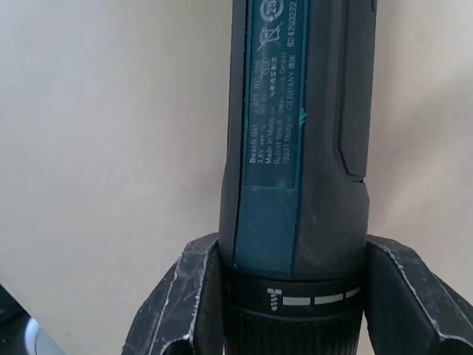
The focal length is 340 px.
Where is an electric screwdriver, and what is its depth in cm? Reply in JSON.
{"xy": [294, 223], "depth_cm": 7.3}
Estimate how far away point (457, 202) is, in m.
0.10
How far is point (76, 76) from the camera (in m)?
0.12
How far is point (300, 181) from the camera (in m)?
0.07
